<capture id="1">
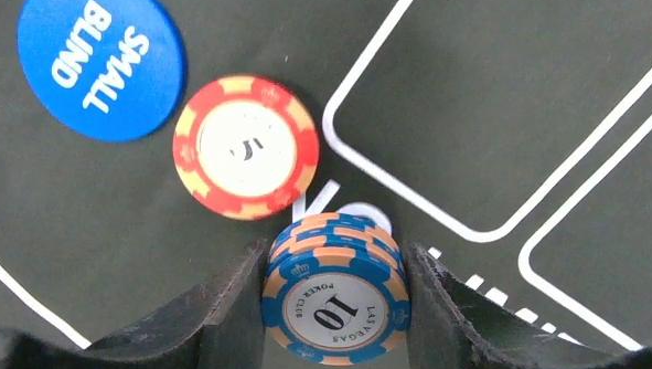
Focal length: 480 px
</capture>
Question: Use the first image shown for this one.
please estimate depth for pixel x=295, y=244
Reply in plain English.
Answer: Pixel x=295, y=244 is at a depth of 12.5cm.

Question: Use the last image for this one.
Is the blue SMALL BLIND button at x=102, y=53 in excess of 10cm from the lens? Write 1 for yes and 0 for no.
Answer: 1

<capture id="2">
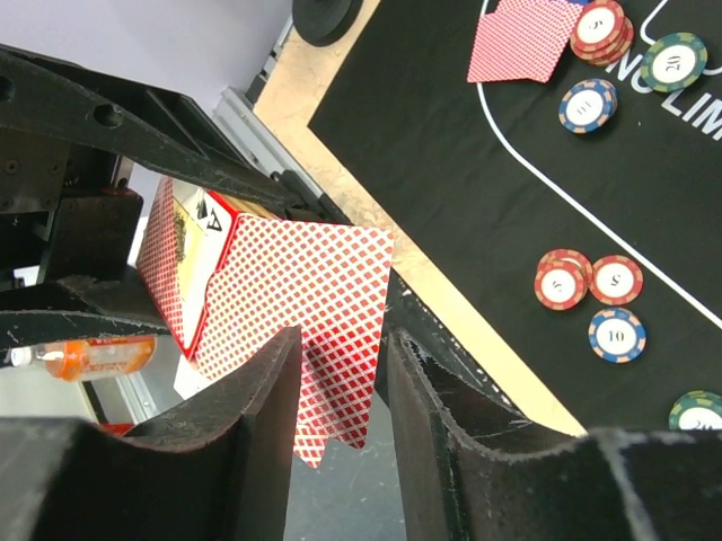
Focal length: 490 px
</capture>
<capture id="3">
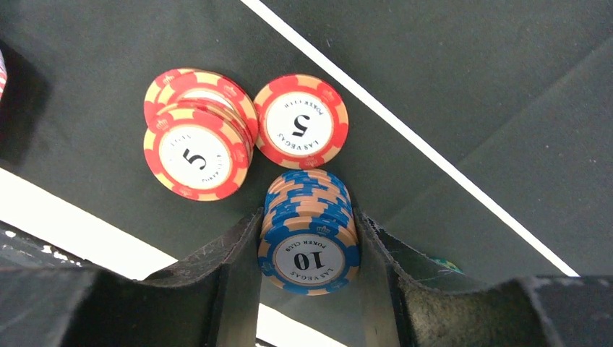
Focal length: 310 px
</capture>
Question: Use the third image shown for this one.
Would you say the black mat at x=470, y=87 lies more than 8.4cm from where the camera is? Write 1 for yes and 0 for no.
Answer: 1

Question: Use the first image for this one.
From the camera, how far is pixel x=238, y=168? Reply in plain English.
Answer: The camera sees pixel x=238, y=168 at a depth of 13.5cm.

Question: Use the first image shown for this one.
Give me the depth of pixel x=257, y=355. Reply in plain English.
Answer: Judging by eye, pixel x=257, y=355 is 12.1cm from the camera.

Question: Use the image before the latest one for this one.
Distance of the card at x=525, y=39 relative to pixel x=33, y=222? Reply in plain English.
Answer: A string stretched from pixel x=33, y=222 to the card at x=525, y=39 would measure 41.3cm.

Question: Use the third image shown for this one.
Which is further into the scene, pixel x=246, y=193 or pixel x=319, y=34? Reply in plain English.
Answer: Of the two, pixel x=246, y=193 and pixel x=319, y=34, the farther is pixel x=246, y=193.

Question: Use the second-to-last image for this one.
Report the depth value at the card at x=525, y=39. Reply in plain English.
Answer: The card at x=525, y=39 is at a depth of 43.9cm.

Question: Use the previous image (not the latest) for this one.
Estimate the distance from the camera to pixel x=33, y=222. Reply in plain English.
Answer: The camera sees pixel x=33, y=222 at a depth of 20.9cm.

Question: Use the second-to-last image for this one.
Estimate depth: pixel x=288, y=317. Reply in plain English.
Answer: Looking through the camera, pixel x=288, y=317 is about 15.9cm away.

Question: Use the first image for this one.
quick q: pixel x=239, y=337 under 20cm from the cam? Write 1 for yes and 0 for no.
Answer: 1

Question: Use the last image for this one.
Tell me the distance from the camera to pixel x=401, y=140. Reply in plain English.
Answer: The estimated depth of pixel x=401, y=140 from the camera is 13.2cm.

